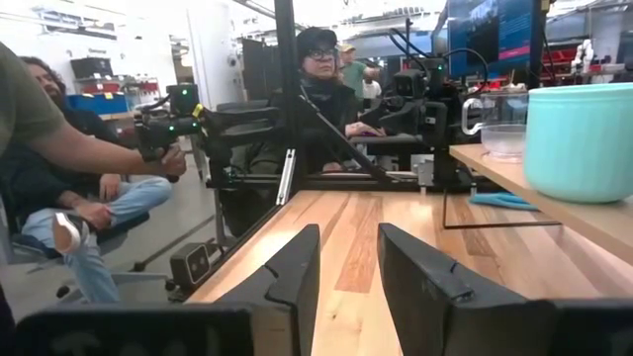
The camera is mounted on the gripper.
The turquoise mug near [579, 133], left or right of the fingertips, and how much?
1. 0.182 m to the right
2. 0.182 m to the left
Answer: 1
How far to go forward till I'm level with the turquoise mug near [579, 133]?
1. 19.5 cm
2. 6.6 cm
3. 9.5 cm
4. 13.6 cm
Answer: 4
